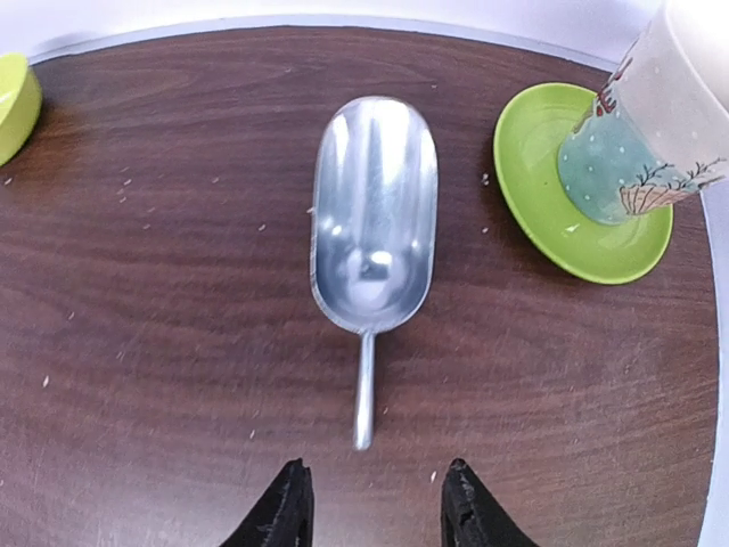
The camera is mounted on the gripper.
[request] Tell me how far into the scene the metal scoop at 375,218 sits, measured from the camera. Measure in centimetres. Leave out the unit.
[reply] 18.5
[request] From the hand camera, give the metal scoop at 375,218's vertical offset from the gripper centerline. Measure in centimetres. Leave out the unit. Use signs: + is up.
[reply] 3.6
